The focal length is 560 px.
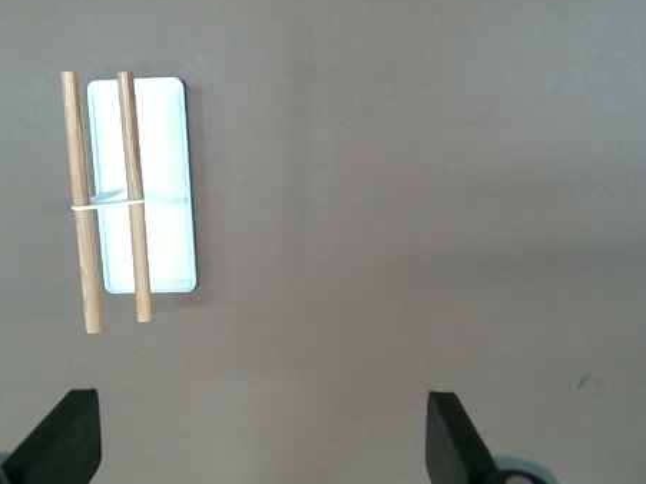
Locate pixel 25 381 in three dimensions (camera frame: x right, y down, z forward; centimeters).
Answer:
(-36.0, 16.9, 65.9)

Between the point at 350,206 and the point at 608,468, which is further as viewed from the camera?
the point at 608,468

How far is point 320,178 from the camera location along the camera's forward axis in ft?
2.027

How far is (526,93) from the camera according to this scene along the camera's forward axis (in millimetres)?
604

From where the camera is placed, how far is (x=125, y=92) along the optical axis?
49.0 cm

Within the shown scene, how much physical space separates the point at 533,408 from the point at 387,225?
0.280 meters

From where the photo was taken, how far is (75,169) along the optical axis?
487 mm

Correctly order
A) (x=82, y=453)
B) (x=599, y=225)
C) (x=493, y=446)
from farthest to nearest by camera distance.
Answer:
1. (x=493, y=446)
2. (x=599, y=225)
3. (x=82, y=453)

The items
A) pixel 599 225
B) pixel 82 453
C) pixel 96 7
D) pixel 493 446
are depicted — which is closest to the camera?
pixel 82 453

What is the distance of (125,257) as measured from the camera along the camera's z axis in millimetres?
629

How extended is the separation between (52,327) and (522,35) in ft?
2.057

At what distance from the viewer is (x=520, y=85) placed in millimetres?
602

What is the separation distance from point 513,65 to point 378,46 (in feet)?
0.481

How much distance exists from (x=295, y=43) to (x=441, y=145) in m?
0.194

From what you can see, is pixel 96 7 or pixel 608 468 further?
pixel 608 468

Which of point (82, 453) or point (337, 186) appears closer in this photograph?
point (82, 453)

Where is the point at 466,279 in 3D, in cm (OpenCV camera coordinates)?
(16.2, 4.2, 64.1)

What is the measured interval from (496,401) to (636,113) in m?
0.360

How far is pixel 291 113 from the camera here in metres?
0.604

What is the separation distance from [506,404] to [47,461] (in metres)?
0.631

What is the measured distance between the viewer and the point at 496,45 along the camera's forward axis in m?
0.594

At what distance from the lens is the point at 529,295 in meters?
0.646

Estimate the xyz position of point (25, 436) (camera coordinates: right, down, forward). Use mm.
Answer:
(-366, 238, 672)
